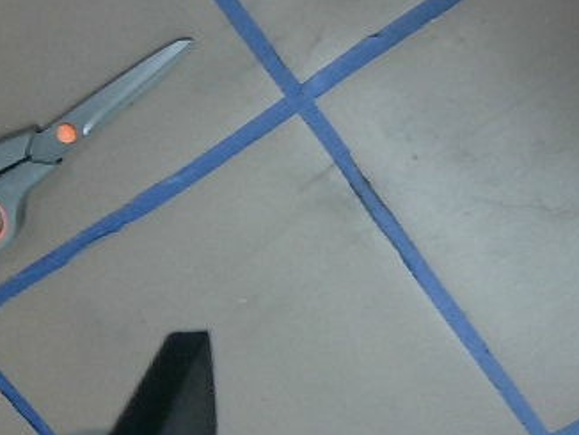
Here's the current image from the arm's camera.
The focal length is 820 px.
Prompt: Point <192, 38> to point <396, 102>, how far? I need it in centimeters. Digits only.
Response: 10.4

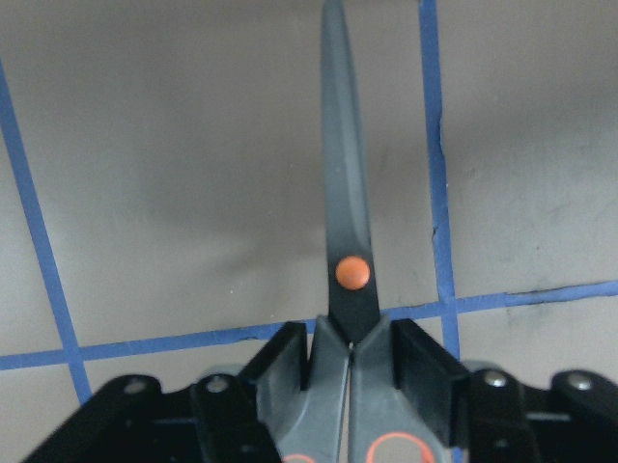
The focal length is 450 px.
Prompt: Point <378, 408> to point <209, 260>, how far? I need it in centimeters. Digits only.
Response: 16.7

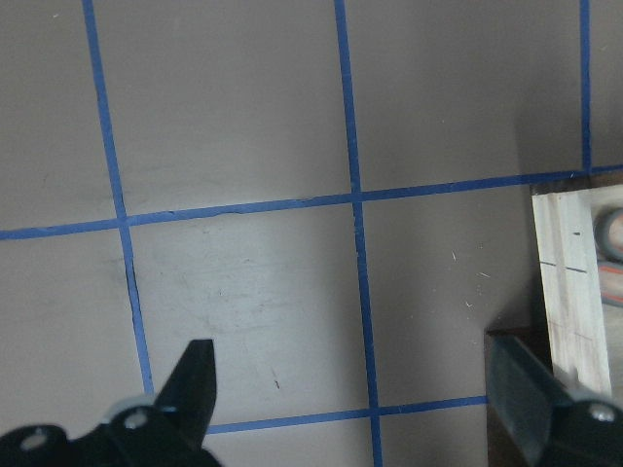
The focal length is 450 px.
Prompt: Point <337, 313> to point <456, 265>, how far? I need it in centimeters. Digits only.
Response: 13.5

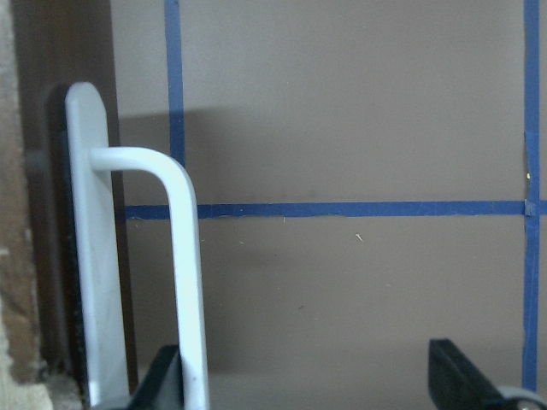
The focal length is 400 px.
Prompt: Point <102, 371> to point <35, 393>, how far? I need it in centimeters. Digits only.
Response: 2.2

